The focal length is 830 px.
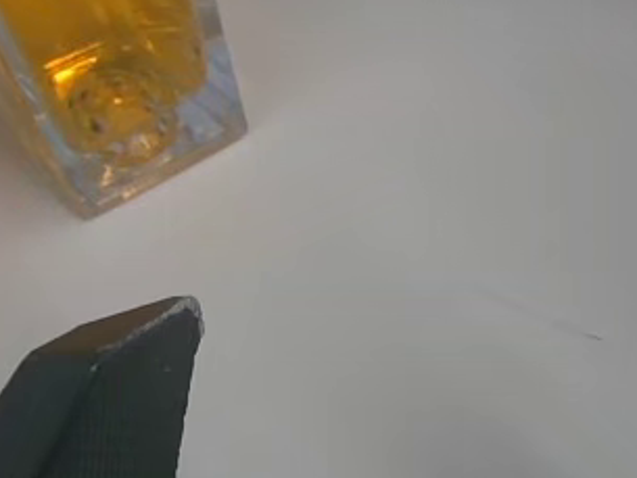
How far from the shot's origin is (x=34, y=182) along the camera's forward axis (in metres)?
0.224

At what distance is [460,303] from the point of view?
0.578 feet

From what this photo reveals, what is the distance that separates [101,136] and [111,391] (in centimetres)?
13.6

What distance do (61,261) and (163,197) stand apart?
2.9 centimetres

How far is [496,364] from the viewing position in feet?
0.540

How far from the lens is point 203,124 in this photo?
0.214 metres

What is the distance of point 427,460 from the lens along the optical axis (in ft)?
0.501

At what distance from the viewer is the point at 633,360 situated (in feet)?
0.522

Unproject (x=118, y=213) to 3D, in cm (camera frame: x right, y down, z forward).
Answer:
(-4.9, -0.6, 21.1)

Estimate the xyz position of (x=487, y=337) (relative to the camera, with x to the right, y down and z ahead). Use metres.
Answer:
(0.036, 0.020, 0.169)

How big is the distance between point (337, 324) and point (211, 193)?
0.054 meters

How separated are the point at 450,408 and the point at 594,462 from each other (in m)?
0.029

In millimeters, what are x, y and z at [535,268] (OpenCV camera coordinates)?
(49, 6, 179)

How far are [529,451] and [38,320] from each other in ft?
0.372

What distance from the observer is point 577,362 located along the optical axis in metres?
0.161

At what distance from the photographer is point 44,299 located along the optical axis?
0.645ft

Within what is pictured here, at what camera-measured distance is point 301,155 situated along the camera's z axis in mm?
214
